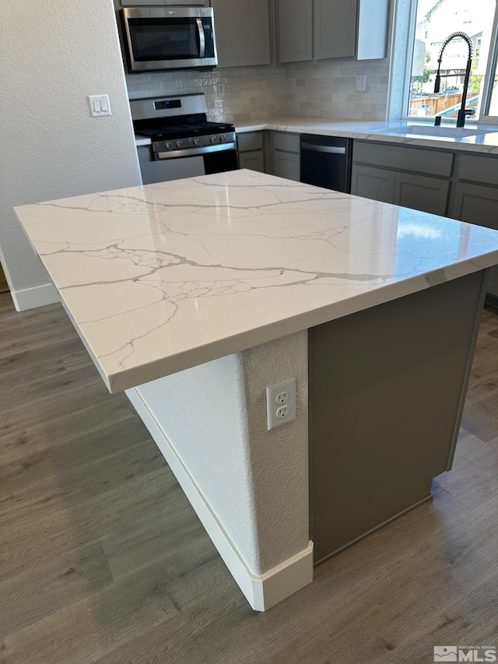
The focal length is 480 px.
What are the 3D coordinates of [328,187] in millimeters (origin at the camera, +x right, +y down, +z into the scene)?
(595, -1080, 3609)

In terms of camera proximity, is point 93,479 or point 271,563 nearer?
point 271,563

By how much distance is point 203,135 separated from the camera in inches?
145

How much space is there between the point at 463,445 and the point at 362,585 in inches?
29.5

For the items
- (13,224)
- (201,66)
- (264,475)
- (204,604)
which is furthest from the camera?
(201,66)

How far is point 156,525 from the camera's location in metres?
1.62

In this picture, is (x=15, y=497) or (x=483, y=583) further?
(x=15, y=497)

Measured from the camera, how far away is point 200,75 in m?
4.20

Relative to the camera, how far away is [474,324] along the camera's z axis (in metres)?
1.38

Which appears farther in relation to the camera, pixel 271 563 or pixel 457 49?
pixel 457 49

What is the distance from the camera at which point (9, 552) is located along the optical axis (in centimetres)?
155

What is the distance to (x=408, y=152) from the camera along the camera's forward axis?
9.52ft

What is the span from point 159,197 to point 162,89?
8.75 feet

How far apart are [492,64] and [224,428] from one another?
3079mm

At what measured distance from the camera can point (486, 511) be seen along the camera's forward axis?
5.18 feet

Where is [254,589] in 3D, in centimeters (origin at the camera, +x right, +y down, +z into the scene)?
(1, 69, 130)

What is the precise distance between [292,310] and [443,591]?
3.24 ft

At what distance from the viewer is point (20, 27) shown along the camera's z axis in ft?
8.65

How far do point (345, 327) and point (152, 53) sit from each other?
3294 millimetres

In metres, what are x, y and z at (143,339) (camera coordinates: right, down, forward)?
(-0.18, 0.01, 0.83)

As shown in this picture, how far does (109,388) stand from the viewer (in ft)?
2.50

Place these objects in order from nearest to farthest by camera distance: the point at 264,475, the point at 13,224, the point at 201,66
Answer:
1. the point at 264,475
2. the point at 13,224
3. the point at 201,66

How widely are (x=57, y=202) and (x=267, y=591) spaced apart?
5.41ft
